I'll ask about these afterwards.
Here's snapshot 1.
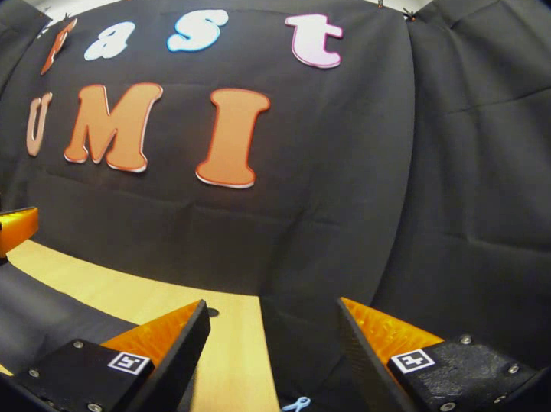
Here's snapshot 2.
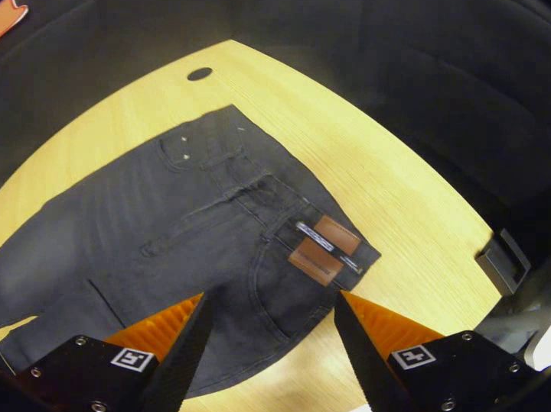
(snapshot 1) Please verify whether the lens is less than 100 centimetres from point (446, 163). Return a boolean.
True
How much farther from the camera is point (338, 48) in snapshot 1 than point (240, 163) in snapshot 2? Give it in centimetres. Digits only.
35.0
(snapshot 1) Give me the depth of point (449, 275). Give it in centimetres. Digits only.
49.9
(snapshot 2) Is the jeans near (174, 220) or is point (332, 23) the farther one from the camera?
point (332, 23)
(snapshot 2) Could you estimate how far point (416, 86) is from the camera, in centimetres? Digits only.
58.4
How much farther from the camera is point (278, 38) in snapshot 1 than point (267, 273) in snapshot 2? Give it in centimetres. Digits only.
40.0
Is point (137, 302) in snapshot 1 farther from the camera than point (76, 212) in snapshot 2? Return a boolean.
True
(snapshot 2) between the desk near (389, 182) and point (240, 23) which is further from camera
point (240, 23)
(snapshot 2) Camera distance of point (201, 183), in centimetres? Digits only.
26.3
